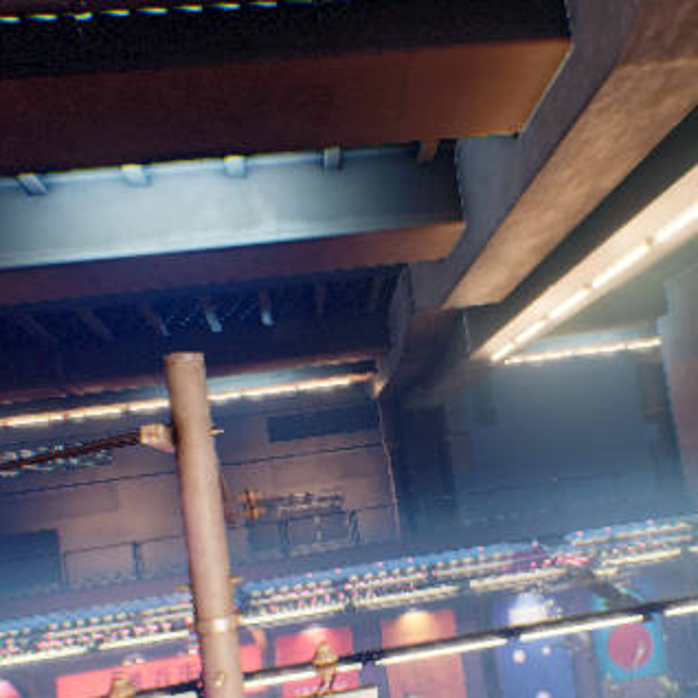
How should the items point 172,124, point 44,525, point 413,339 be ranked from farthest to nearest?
point 44,525 → point 413,339 → point 172,124

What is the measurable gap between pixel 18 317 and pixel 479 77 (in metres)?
16.5

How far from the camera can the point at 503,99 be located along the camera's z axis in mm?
9540

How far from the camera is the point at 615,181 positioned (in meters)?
10.4

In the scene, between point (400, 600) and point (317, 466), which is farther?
point (317, 466)

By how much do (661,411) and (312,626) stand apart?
22.0m

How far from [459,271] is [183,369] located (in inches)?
445

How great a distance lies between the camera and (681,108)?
28.0 feet

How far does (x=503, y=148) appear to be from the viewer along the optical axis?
11084 mm

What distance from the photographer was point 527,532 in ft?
79.7

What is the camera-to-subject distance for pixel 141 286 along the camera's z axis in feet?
49.1

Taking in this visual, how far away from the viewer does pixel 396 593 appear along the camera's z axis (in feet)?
44.6

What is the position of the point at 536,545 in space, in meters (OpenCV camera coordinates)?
(4.55, 4.77, 16.23)

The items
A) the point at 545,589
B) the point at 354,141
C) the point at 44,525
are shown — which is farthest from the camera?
the point at 44,525

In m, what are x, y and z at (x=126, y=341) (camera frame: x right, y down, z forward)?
(-7.39, -0.09, 24.15)

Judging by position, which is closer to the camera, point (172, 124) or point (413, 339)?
point (172, 124)

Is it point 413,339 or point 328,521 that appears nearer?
point 413,339

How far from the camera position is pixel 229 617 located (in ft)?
11.4

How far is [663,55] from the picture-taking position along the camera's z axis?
7.46 meters

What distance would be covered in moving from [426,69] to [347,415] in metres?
38.5

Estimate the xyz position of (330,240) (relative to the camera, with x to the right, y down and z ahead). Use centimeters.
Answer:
(-31, -196, 1374)

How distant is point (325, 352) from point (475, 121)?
49.4 feet

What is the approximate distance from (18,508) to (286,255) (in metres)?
36.8
